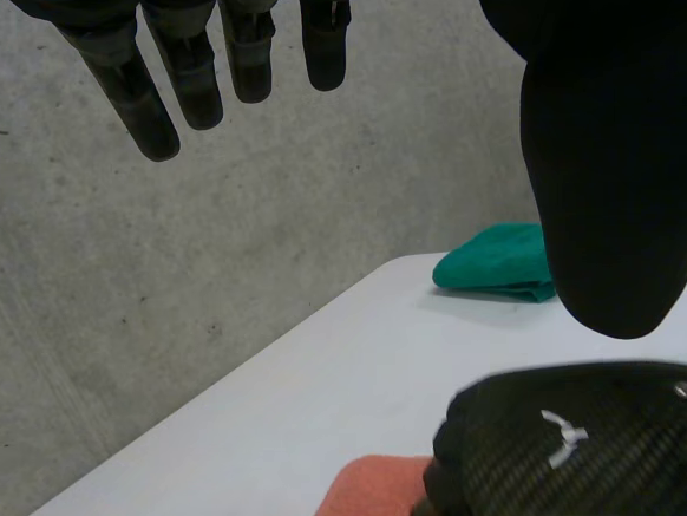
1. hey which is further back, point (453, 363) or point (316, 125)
point (316, 125)
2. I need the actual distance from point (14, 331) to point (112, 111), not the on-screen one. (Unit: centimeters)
31.6
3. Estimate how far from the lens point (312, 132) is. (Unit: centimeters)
88.8
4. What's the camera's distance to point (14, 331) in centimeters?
54.8
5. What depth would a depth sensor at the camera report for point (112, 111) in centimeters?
64.2
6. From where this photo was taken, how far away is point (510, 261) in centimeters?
58.1
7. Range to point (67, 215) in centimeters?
59.6
